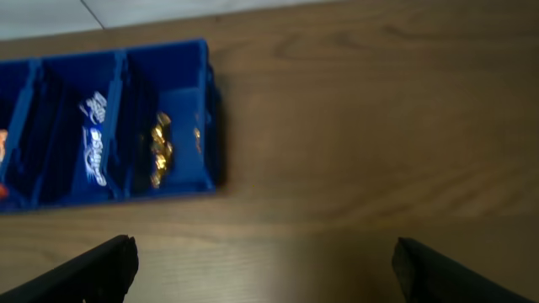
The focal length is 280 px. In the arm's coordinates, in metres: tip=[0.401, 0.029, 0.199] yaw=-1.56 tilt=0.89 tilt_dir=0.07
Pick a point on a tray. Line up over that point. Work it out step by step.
Tray: at (211, 126)
Spot straight below the gripper: (282, 258)
Error right in the image ≈ -0.075 m
Error up in the image ≈ 0.130 m
Image right, in the arm's axes = (cos(yaw), sin(yaw)) = (cos(-1.56), sin(-1.56)) = (0.011, -1.000)
Image up, in the arm's axes = (-sin(yaw), cos(yaw)) = (1.000, 0.011)
Move = error right × image right + error up × image up = -0.075 × (0.011, -1.000) + 0.130 × (1.000, 0.011) = (0.129, 0.076) m
Goal = tip + move = (0.401, 0.029) + (0.129, 0.076) = (0.530, 0.105) m
Length of the move = √(0.129² + 0.076²) = 0.150 m
Lined up already (within 0.02 m)? 0.150 ≥ 0.02, so no
